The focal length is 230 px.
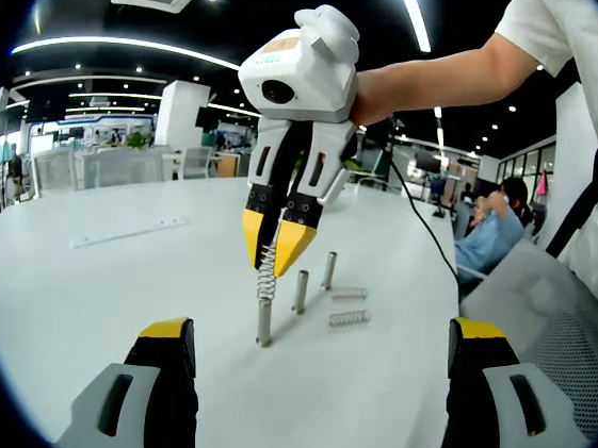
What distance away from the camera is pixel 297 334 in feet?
0.745

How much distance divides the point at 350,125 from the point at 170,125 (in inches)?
234.79

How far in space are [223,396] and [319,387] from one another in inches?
3.30

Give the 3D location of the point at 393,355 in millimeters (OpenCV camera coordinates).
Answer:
(102, 146, 201)

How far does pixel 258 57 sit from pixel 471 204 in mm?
3415

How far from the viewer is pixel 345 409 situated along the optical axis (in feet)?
0.453

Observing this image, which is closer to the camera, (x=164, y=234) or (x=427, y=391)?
(x=427, y=391)

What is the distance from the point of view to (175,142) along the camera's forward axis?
15.598ft

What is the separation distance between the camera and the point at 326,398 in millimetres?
149

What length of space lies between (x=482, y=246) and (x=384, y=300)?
0.975 m

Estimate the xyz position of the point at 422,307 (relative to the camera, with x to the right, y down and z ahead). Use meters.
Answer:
(0.189, 0.129, 0.293)

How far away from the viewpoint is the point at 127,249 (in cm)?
32.0

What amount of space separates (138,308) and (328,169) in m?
0.261

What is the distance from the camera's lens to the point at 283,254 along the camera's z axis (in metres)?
0.165

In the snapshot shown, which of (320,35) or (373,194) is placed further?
(373,194)

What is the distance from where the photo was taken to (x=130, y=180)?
0.832m

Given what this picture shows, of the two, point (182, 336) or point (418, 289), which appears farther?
point (418, 289)

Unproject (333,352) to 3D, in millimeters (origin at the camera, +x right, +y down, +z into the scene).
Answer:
(33, 134, 205)

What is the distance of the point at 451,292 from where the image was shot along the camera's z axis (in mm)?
338

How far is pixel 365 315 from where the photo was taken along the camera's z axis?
268mm

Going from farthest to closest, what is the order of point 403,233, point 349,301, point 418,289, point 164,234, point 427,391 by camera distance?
point 403,233, point 164,234, point 418,289, point 349,301, point 427,391

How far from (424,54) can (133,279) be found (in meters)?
4.074

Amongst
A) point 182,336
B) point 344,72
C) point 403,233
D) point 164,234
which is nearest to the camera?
point 182,336
